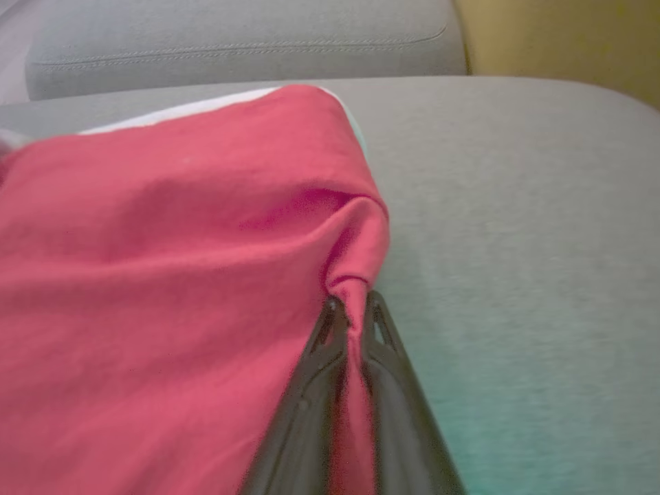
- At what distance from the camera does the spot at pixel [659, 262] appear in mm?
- 157 mm
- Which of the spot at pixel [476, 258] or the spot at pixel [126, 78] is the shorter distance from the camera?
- the spot at pixel [476, 258]
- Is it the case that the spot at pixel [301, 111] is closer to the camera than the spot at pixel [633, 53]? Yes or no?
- yes
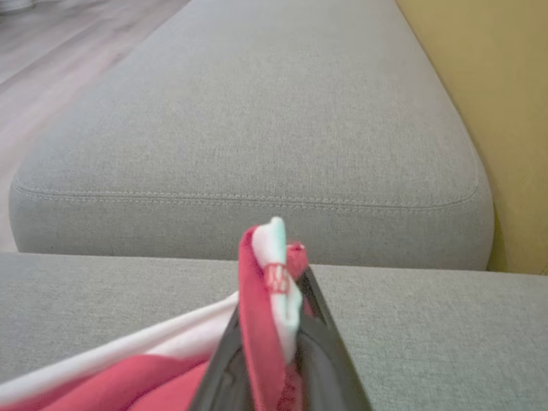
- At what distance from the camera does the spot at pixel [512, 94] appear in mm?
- 385 mm
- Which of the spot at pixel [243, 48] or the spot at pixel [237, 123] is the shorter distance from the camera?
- the spot at pixel [237, 123]
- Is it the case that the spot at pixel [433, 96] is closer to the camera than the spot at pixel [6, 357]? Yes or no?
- no
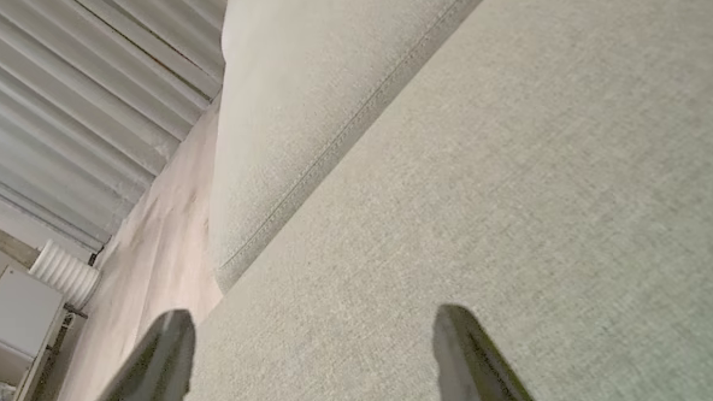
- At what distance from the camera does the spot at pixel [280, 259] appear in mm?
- 388 mm
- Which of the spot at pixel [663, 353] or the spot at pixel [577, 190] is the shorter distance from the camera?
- the spot at pixel [663, 353]
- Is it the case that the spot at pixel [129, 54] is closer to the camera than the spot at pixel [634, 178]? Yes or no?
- no
